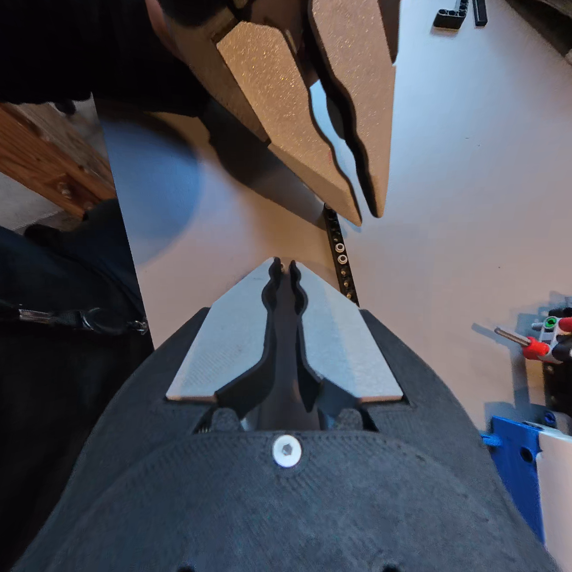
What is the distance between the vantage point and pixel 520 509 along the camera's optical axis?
11.0 cm

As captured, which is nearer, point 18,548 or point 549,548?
point 549,548

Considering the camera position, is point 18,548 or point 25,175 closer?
point 18,548

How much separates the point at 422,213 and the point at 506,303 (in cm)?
7.7

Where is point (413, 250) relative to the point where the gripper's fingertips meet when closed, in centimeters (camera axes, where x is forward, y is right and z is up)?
(0.9, 8.6, 1.0)

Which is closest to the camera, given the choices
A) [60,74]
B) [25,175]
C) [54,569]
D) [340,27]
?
[54,569]

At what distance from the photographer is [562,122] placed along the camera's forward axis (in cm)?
17.9

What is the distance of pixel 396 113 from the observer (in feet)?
0.62

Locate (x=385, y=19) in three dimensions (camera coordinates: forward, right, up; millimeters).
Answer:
(95, 40, 106)

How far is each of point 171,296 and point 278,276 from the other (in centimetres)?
7.9

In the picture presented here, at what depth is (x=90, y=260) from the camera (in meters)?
0.27

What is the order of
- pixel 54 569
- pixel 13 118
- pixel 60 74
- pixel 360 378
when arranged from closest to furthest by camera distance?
pixel 54 569 < pixel 360 378 < pixel 60 74 < pixel 13 118

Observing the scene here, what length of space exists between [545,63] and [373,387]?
0.30m

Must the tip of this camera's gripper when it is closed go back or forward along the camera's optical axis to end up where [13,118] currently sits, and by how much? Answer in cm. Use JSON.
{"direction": "forward", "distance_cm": 45.4}

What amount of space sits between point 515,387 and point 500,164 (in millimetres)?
152

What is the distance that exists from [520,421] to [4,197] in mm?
1673

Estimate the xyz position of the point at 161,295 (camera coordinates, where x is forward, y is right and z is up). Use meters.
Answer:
(0.163, -0.085, -0.007)

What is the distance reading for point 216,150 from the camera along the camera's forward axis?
0.19m

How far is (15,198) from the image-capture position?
3.365ft

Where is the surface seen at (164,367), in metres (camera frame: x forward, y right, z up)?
(0.072, -0.036, -0.024)

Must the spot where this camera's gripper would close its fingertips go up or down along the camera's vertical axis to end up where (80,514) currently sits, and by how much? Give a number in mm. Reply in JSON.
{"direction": "down", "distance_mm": 56}

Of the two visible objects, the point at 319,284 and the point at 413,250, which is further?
the point at 413,250

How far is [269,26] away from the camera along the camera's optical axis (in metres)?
0.11

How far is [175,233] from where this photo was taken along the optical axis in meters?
0.17

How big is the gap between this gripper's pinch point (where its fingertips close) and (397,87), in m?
0.18

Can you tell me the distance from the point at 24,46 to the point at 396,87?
10.74 inches

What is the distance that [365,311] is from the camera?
95 mm
